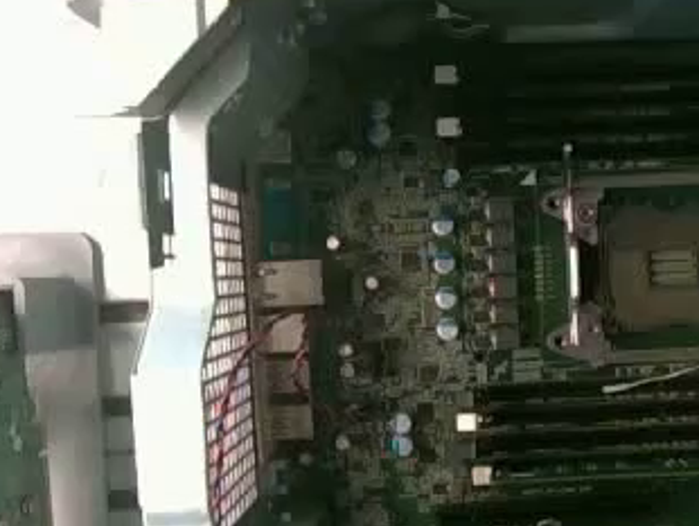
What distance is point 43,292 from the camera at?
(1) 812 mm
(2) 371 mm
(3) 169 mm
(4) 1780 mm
2
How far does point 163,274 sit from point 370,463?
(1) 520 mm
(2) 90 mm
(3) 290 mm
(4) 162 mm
4
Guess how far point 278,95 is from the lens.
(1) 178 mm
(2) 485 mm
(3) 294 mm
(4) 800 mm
3
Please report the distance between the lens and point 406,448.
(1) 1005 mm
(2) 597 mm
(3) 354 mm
3
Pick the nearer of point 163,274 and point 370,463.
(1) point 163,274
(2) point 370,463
1
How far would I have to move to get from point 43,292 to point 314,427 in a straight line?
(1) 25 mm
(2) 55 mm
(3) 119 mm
3
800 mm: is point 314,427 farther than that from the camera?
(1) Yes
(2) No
2
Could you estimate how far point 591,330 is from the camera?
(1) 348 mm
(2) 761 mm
1
